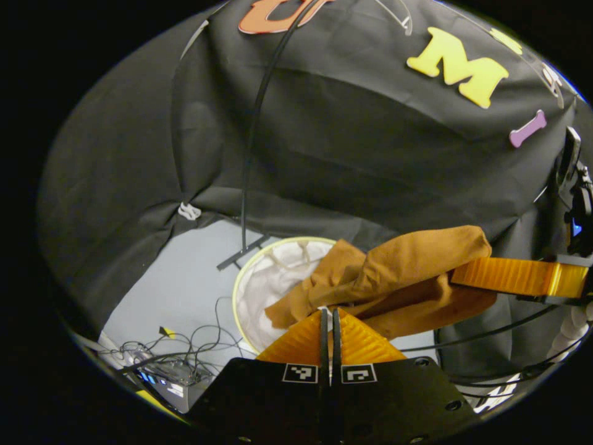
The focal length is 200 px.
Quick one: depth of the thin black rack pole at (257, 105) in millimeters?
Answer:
about 366 mm
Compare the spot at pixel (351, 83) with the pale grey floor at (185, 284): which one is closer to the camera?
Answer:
the spot at pixel (351, 83)
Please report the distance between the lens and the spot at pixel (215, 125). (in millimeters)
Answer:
about 668 mm
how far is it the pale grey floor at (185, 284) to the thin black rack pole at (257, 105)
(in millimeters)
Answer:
about 794 mm
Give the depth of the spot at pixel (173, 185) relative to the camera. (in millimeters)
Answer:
about 825 mm
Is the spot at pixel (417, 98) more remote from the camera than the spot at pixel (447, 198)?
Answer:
no
